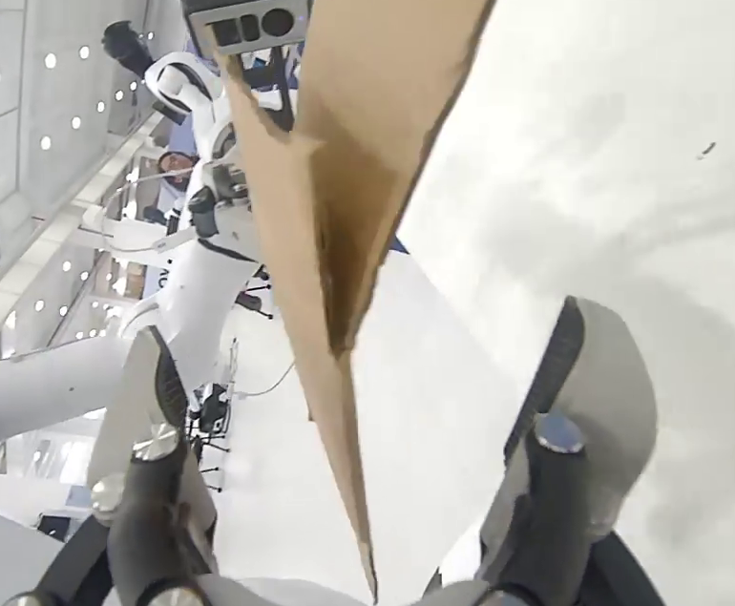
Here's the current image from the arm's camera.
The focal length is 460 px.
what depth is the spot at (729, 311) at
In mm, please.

~248mm

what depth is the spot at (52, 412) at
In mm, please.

~475mm

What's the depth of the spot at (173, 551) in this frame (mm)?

~69mm

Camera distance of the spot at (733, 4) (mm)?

~281mm

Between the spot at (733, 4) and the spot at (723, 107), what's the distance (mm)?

~70mm

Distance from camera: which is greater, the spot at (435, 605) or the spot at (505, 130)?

the spot at (505, 130)

